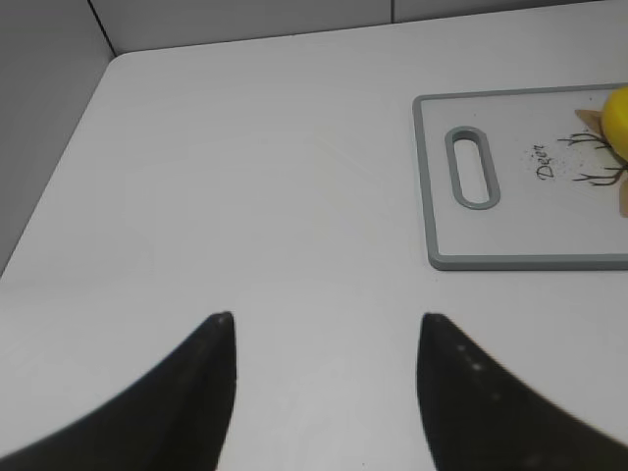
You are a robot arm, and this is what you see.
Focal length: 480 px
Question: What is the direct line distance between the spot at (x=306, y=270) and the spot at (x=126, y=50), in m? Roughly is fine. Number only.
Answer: 0.47

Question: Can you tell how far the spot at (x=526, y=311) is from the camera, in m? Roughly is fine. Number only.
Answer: 0.36

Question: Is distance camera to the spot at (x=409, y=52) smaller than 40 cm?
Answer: No

